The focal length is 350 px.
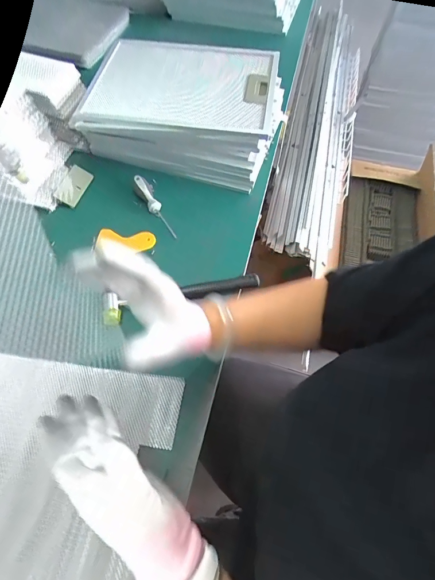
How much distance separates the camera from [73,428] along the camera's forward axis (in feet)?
1.061

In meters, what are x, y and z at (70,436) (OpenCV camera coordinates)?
(-0.133, 0.132, 0.316)

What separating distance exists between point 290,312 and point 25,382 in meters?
0.371

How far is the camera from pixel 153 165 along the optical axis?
0.671m

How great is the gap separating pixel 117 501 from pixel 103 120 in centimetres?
57.7

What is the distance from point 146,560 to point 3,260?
55.2cm

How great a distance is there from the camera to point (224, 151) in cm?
61.7

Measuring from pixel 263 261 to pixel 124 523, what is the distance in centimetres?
103.9

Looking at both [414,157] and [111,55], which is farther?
[414,157]

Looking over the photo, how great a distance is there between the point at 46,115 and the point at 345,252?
2.830 feet

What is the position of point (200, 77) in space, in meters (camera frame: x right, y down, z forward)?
(-0.036, -0.448, 0.737)

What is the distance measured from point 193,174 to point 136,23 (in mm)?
769

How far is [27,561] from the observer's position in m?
0.380

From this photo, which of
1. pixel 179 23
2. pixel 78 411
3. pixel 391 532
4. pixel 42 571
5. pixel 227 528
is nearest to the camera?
pixel 391 532

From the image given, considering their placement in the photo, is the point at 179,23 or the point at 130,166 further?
the point at 179,23

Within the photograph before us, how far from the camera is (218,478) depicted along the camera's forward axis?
63.3cm

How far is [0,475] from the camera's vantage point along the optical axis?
1.412 feet

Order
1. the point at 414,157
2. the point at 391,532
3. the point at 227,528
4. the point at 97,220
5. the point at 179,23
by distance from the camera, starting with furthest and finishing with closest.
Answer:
1. the point at 414,157
2. the point at 179,23
3. the point at 97,220
4. the point at 227,528
5. the point at 391,532

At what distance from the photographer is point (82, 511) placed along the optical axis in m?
0.281

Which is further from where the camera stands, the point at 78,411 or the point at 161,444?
the point at 161,444

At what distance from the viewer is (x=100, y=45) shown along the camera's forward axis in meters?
0.931

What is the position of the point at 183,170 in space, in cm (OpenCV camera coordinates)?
(-6.4, -22.8, 66.8)

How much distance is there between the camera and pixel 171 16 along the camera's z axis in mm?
1023
